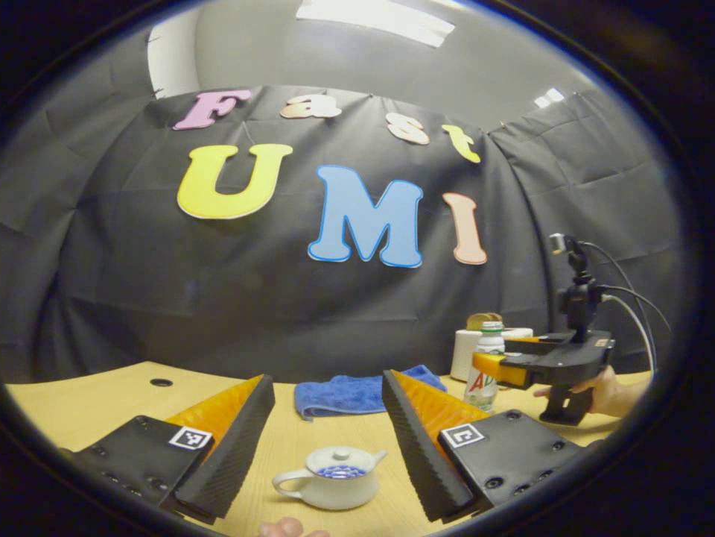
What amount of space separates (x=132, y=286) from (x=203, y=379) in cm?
39.3

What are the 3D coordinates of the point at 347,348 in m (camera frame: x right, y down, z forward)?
(-0.024, 0.253, 0.637)

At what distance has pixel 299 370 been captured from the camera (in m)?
0.596

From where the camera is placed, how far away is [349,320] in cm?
65.3

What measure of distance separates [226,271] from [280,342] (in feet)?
0.877

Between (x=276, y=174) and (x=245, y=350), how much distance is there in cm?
61.1

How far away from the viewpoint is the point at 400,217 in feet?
2.477

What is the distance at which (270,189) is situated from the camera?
0.659 m

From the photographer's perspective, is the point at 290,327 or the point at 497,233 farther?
the point at 497,233

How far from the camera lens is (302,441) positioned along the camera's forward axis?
0.276 meters

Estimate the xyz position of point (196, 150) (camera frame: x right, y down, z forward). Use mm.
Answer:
(-560, -498, 619)

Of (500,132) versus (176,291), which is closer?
(176,291)

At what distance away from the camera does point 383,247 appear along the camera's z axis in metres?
0.719

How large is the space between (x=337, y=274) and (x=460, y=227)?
0.506m

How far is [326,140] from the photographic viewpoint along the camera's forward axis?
29.76 inches

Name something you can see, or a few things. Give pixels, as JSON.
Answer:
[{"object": "light wooden table", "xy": [91, 403]}, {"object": "small white ceramic teapot", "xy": [330, 487]}]

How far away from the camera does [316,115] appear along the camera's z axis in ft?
2.566

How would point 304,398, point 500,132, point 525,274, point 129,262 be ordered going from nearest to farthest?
1. point 304,398
2. point 129,262
3. point 525,274
4. point 500,132
